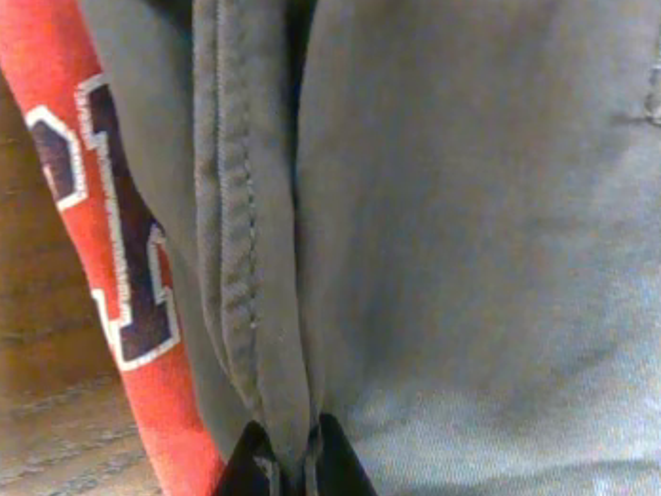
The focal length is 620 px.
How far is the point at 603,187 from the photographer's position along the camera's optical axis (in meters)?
0.109

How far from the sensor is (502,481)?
0.382 feet

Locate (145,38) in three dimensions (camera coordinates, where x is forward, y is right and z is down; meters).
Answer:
(0.091, -0.028, -0.032)

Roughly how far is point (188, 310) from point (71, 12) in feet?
0.163

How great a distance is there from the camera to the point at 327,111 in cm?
10.0

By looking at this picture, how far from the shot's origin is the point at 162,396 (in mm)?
101

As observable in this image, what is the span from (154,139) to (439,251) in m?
0.051

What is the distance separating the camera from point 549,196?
0.357ft

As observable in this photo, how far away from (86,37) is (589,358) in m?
0.102

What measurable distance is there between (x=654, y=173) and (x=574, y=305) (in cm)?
2.6

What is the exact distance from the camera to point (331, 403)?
0.106m

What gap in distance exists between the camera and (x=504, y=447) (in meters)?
0.115

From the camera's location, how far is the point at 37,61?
0.089 m

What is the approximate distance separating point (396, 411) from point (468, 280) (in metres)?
0.026

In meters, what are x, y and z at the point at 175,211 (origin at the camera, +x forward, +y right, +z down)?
(0.094, -0.024, -0.006)

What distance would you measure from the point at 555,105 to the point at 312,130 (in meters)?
0.042

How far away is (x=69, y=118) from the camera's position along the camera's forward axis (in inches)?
3.60

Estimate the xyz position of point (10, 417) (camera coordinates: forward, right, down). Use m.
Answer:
(0.100, -0.054, 0.028)
